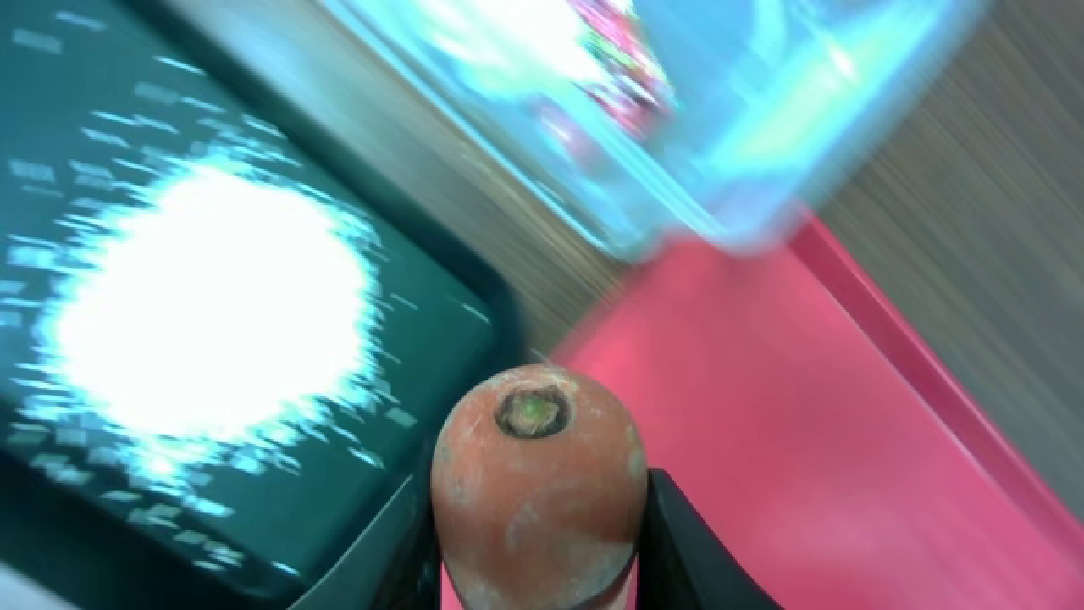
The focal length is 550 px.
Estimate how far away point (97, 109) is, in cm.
22.3
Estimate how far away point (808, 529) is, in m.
0.30
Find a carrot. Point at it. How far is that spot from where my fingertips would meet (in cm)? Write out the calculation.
Where the fingertips would meet: pixel (537, 501), depth ~ 9.5 cm
Carrot: pixel (539, 466), depth ~ 7.7 cm
Ahead = object depth - fingertip depth = 7.7 - 9.5 = -1.8 cm
Right of the fingertips ~ 0.0 cm
Down from the fingertips ~ -1.1 cm
Straight-line distance = sqrt(ahead**2 + right**2 + down**2) = sqrt((-1.8)**2 + 0.0**2 + (-1.1)**2) = 2.1 cm
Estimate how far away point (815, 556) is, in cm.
30.3
